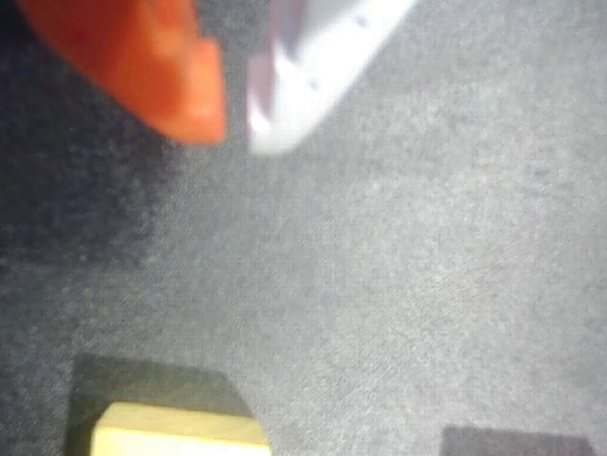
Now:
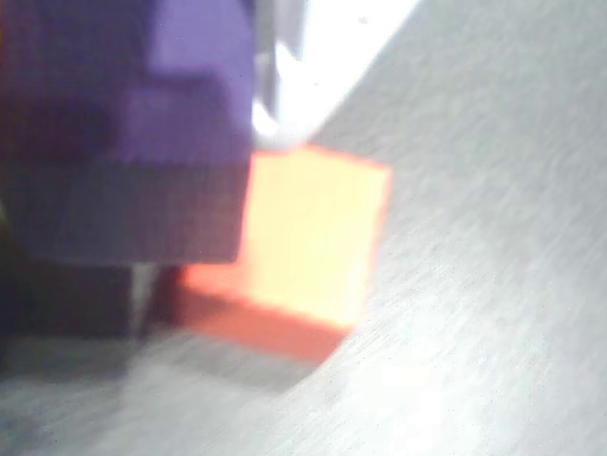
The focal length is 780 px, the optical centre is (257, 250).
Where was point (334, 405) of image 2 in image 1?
out of view
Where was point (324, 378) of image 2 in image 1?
out of view
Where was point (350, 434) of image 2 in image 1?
out of view
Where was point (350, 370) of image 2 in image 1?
out of view
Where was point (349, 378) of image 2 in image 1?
out of view
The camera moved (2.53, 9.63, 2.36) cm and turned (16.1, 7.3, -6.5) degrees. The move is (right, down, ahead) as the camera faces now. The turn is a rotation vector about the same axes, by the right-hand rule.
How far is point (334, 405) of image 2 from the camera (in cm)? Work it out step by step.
Match in image 1: out of view, so can't triangulate
Depth ≈ 11.5 cm
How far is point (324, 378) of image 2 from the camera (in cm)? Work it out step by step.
Match in image 1: out of view, so can't triangulate
Depth ≈ 11.6 cm
